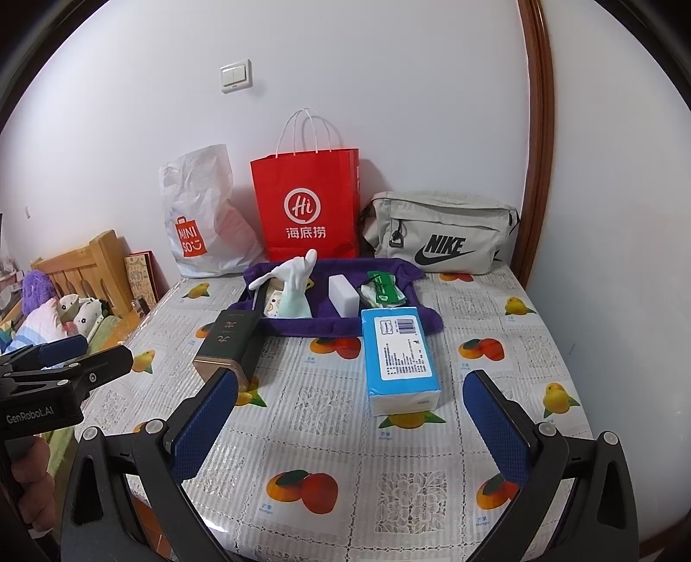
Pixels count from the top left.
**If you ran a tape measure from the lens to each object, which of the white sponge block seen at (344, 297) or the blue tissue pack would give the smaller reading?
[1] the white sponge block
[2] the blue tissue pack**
2

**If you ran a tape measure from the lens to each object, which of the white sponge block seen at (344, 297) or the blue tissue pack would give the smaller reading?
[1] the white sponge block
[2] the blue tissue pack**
2

